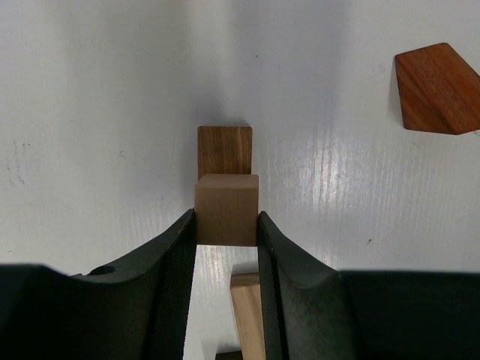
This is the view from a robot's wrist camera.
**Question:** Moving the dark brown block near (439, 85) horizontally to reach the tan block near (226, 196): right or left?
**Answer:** Left.

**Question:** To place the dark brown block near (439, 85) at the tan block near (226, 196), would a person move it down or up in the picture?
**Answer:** Down.

